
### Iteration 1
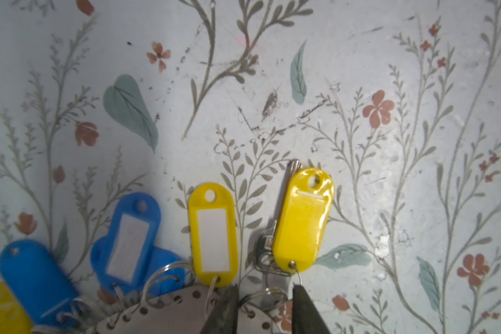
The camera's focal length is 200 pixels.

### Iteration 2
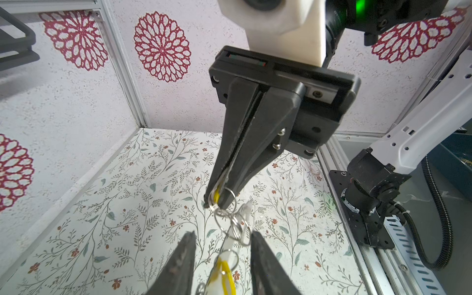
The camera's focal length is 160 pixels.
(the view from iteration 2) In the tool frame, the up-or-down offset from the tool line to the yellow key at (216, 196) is 1.2 centimetres up.
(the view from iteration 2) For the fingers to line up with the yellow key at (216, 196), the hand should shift 0.2 centimetres left.
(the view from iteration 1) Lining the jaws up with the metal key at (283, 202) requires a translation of 1.0 centimetres right and 3.5 centimetres up.
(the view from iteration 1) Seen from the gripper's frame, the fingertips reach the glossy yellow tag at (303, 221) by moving 1.9 centimetres right, 2.9 centimetres up and 1.6 centimetres forward.
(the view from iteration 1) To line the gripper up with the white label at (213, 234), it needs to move 2.4 centimetres left.
